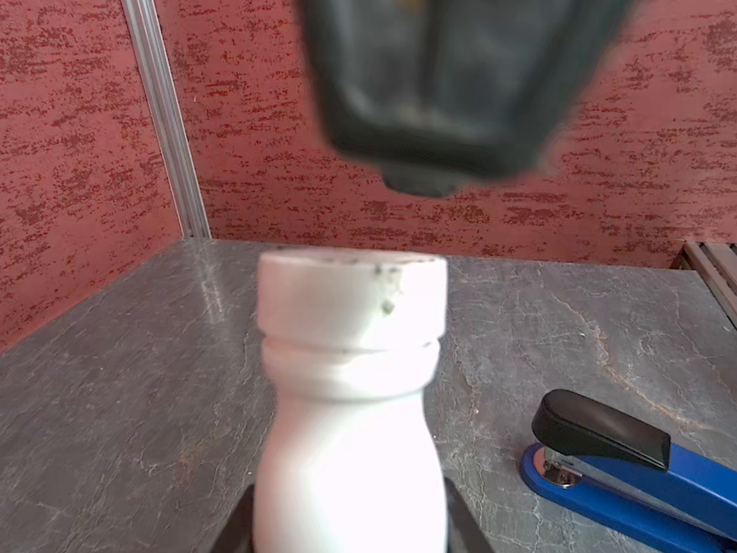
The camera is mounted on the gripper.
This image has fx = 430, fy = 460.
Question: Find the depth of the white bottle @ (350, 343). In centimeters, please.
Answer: About 6.3 cm from the camera.

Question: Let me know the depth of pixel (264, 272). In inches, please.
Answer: 2.7 in.

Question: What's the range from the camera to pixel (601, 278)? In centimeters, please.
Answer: Close to 49.2 cm.

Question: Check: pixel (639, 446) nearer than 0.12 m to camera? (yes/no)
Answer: No.

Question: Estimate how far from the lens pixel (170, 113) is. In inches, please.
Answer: 26.4 in or so.

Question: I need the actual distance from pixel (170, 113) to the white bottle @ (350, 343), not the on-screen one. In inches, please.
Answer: Estimated: 28.8 in.

